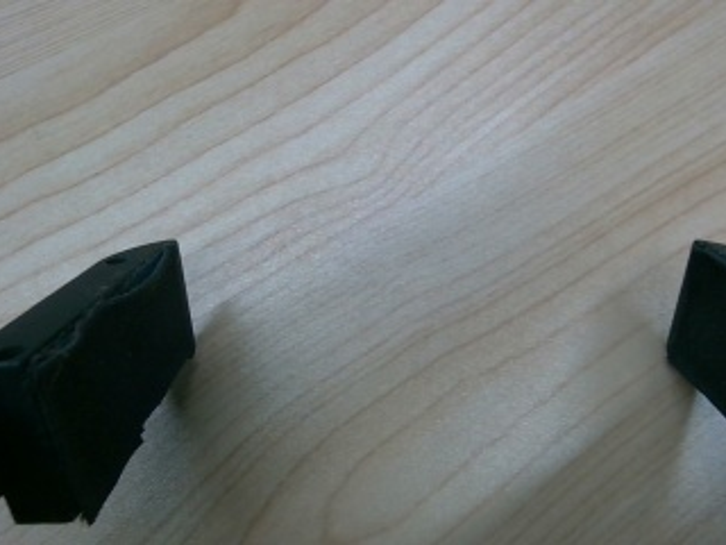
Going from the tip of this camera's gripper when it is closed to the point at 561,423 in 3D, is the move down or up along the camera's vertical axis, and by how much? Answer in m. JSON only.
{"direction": "down", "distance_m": 0.020}

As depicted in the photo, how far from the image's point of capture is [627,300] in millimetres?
96

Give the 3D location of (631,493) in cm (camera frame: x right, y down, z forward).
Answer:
(4.7, 3.9, 8.3)

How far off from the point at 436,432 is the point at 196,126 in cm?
8.7

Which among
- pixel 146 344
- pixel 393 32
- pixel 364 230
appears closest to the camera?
pixel 146 344

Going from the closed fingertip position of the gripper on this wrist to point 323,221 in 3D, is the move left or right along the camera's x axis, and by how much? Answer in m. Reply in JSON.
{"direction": "left", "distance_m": 0.025}

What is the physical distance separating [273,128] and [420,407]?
7.2cm

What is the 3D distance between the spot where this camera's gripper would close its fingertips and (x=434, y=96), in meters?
0.05

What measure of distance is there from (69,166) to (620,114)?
0.422 ft

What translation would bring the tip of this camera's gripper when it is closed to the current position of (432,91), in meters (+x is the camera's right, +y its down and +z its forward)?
(0.000, -0.051, 0.006)

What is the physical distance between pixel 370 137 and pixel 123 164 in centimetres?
5.7

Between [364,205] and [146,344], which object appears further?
[364,205]

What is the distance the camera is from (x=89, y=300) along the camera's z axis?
6.6 centimetres

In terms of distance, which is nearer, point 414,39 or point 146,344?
point 146,344

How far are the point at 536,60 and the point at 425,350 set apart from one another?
80 millimetres

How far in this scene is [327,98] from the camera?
0.12 metres

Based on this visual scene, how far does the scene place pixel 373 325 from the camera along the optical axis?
0.320 ft

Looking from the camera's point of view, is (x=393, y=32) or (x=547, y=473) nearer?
(x=547, y=473)

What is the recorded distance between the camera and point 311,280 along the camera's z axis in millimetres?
102

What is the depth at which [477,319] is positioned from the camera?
97mm

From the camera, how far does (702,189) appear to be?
0.343 feet

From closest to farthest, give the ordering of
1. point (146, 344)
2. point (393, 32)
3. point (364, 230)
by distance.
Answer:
point (146, 344)
point (364, 230)
point (393, 32)

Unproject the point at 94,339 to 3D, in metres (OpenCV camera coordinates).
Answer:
(-0.033, 0.008, 0.063)

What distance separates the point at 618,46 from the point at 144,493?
14.6 centimetres

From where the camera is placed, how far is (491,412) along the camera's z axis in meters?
0.09

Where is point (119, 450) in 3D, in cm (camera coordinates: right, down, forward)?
(-3.2, 2.4, 6.7)

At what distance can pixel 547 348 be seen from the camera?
0.09m
